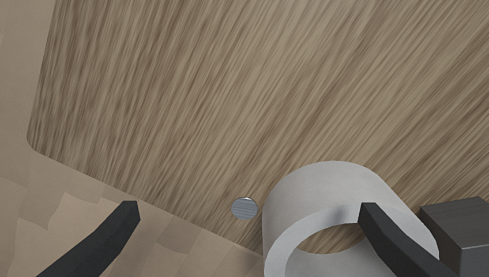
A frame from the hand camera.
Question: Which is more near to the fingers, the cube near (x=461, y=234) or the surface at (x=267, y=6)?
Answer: the surface at (x=267, y=6)

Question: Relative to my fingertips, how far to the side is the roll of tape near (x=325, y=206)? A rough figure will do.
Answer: right 41 millimetres

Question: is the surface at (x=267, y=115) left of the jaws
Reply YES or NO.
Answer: NO

